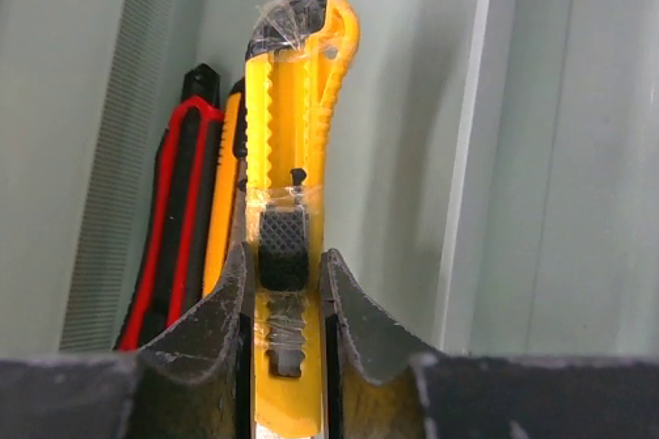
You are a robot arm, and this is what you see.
Input: Is the yellow utility knife at [304, 42] less than 30 mm from the gripper's fingertips?
Output: Nope
